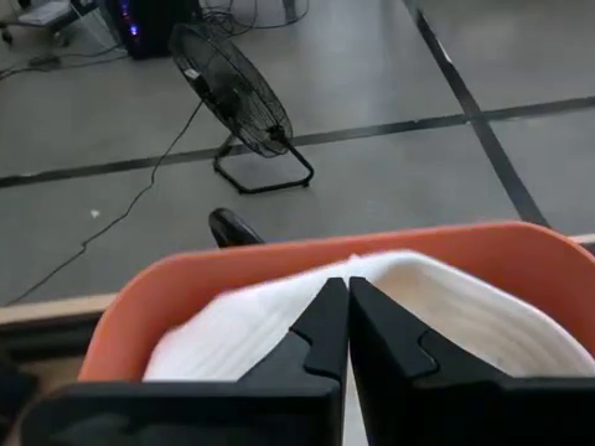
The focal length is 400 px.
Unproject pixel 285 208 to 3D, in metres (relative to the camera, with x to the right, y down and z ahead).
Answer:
(-0.041, -0.052, 1.476)

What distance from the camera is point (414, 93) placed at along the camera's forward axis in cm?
187.3

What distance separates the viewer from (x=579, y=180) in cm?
137.3

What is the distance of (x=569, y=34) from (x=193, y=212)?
211.6 cm

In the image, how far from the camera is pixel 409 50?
2157mm

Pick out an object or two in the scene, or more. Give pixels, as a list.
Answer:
- coral tub (233, 291)

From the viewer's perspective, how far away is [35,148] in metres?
1.996

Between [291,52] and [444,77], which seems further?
[291,52]

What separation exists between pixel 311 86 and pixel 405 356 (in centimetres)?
210.5

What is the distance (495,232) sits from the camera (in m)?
0.168

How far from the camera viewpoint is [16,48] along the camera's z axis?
2834 millimetres

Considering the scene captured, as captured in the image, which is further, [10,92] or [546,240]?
[10,92]

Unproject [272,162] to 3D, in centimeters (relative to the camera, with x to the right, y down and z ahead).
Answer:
(-10.3, -24.9, 167.2)

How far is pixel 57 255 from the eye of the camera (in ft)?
4.834

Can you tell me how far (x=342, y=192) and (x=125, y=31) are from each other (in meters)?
1.824

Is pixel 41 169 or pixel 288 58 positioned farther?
pixel 288 58

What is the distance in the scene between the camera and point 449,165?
151.6 centimetres

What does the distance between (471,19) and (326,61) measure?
913 mm
